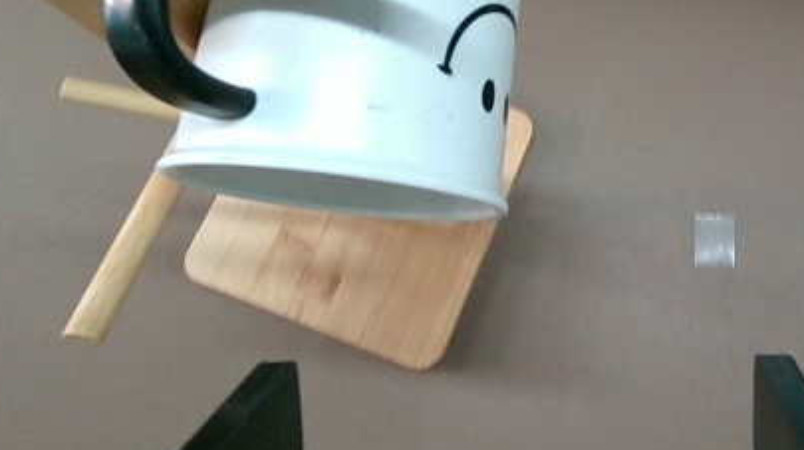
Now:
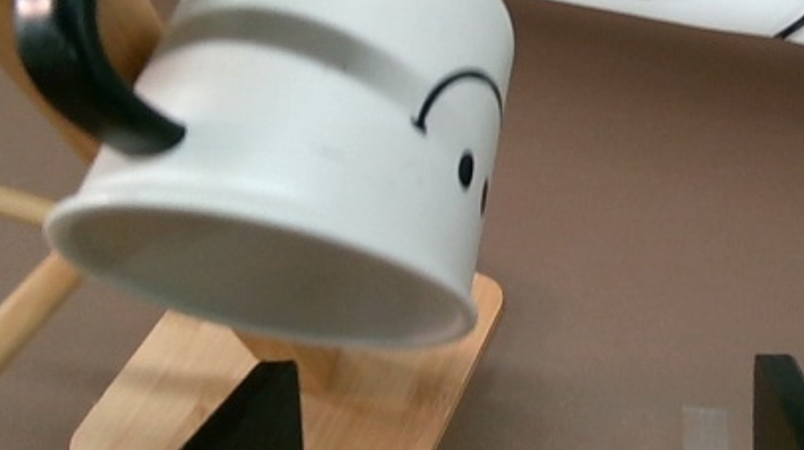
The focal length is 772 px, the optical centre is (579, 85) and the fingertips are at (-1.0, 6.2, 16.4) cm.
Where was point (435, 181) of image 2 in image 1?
[463, 114]
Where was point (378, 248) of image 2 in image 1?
[421, 182]
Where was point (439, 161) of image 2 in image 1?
[465, 96]
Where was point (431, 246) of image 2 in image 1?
[464, 168]
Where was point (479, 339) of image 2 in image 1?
[513, 169]
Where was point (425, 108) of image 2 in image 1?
[449, 52]
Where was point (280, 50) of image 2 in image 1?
[321, 18]
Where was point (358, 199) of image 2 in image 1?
[401, 144]
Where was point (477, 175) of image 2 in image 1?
[498, 96]
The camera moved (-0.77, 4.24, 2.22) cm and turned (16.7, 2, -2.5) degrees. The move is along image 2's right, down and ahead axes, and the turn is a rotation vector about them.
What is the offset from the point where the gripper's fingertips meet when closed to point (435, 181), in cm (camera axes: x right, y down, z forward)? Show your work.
Same point in image 1: (463, 114)
Lens distortion: small
Without the rotation = (463, 114) rotated by (-16.7, -2, 2.5) degrees = (422, 343)
Disparity in y = 343 - 181 = 162 px
Pixels from centre = 343 - 85 = 258 px
Depth = (focal length · move down - pixels from centre · move ahead) / disparity = (772 · 4.24 - 258 · 2.22) / 162 = (3273.28 - 572.76) / 162 = 2700.52 / 162 = 16.7 cm
Right of the camera = (x - centre x) · depth / focal length = (435 - 579) · 16.7 / 772 = -3.1 cm
Down from the camera = (y - centre y) · depth / focal length = (181 - 85) · 16.7 / 772 = 2.1 cm
Offset = (right, down, depth) - fingertips = (-3.1, 2.1, 16.7) - (-1.0, 6.2, 16.4) = (-2.1, -4.1, 0.3) cm
Between the fingers? no
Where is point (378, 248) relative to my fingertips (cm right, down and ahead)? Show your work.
Same point in image 1: (421, 182)
Lens distortion: small
Without the rotation = (421, 182) rotated by (-16.7, -2, 2.5) degrees = (368, 420)
Disparity in y = 420 - 248 = 172 px
Pixels from centre = 420 - 85 = 335 px
Depth = (focal length · move down - pixels from centre · move ahead) / disparity = (772 · 4.24 - 335 · 2.22) / 172 = (3273.28 - 743.7) / 172 = 2529.58 / 172 = 14.7 cm
Right of the camera = (x - centre x) · depth / focal length = (378 - 579) · 14.7 / 772 = -3.8 cm
Down from the camera = (y - centre y) · depth / focal length = (248 - 85) · 14.7 / 772 = 3.1 cm
Offset = (right, down, depth) - fingertips = (-3.8, 3.1, 14.7) - (-1.0, 6.2, 16.4) = (-2.8, -3.1, -1.7) cm
Between the fingers? no
